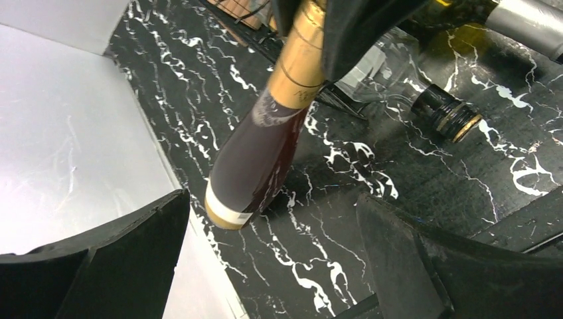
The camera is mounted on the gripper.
lateral offset of the wine bottle at pixel (384, 79) from the gripper fingers? Answer in a sentence.
Relative to the jaws, the side-to-side position of the wine bottle at pixel (384, 79) is 9.9 cm to the right.
